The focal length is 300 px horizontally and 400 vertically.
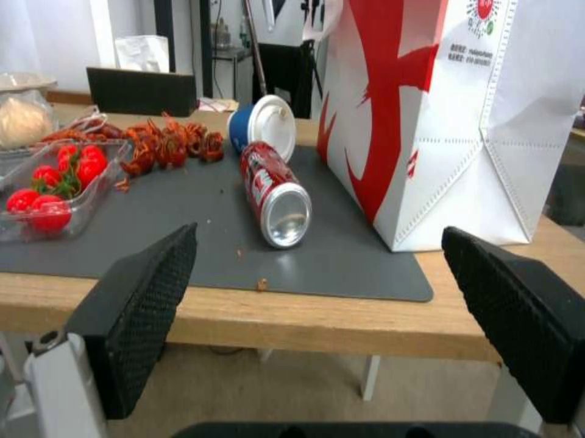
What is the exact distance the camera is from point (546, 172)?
329mm

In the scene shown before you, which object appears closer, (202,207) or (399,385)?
(202,207)

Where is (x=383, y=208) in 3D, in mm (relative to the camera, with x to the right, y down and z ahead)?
(100, -9, 329)

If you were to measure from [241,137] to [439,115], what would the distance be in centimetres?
30.9

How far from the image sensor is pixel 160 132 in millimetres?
516

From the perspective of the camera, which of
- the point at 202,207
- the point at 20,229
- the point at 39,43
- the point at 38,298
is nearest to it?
the point at 38,298

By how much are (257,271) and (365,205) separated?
15.8 centimetres

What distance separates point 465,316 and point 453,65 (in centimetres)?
17.0

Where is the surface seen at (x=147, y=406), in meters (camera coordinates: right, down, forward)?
(-0.492, 0.473, 0.977)

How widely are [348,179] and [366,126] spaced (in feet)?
0.234

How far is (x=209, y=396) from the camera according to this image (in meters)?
1.033

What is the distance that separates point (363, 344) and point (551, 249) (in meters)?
0.292

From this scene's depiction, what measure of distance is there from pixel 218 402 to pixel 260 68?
77.93 inches

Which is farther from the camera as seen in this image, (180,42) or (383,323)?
(180,42)

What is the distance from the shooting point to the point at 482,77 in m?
0.279

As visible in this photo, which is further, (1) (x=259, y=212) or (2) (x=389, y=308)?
(1) (x=259, y=212)

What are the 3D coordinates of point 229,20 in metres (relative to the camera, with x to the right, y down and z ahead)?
(-0.551, -1.265, 2.477)

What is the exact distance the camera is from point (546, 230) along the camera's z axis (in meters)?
0.396

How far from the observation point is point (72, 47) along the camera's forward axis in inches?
28.55

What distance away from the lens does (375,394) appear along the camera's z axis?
3.634ft

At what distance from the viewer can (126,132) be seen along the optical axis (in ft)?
1.641

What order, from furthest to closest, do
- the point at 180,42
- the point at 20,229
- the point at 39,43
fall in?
the point at 180,42 > the point at 39,43 > the point at 20,229

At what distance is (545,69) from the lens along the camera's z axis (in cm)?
28.9
